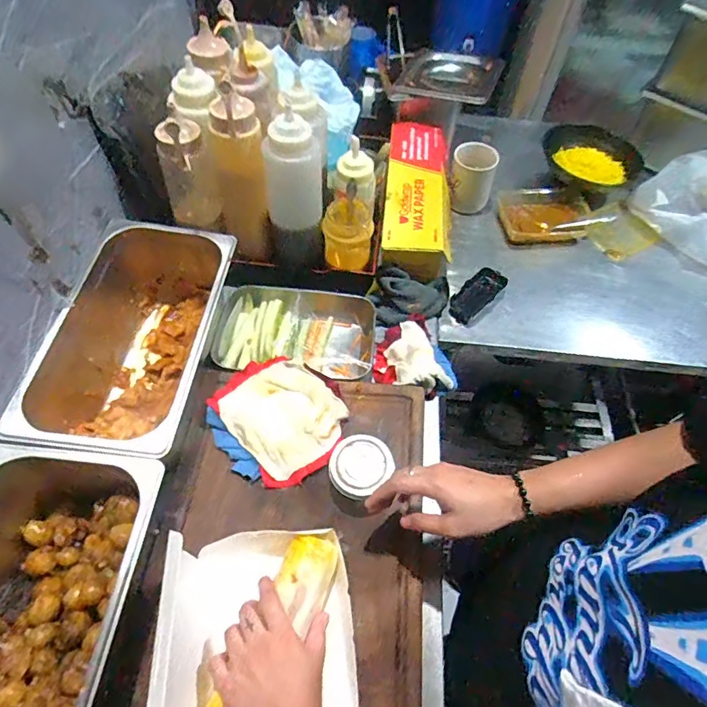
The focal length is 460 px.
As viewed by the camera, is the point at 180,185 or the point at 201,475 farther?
the point at 180,185

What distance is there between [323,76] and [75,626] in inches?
35.69

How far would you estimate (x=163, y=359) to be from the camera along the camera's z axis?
0.67 m

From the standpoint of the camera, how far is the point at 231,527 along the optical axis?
57.4 centimetres

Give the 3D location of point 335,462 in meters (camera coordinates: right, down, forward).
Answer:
(-0.020, 0.125, 0.535)

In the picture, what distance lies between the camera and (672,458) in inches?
15.66

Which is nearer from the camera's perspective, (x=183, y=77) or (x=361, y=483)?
(x=361, y=483)

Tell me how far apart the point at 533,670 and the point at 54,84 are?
2.357 ft

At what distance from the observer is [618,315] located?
2.555 feet

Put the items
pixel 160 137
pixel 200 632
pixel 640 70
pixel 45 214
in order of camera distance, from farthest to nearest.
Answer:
pixel 640 70 > pixel 160 137 > pixel 45 214 > pixel 200 632

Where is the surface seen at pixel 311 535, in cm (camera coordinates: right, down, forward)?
(-4.4, 19.4, 49.5)

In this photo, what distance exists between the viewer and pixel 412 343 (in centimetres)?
69.0

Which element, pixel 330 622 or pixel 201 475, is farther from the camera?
pixel 201 475

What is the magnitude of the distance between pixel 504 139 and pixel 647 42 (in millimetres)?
857

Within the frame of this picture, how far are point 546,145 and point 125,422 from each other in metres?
0.97

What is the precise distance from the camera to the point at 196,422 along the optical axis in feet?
2.00

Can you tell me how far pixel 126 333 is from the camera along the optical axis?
2.390ft

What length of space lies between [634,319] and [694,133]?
0.40 metres

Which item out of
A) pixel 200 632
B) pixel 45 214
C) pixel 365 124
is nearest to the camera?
pixel 200 632

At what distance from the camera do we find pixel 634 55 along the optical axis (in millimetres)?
1541

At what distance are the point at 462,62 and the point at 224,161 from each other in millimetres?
534

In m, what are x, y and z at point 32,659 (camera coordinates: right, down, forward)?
(-0.310, 0.297, 0.459)

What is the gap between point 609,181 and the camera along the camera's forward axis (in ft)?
2.86
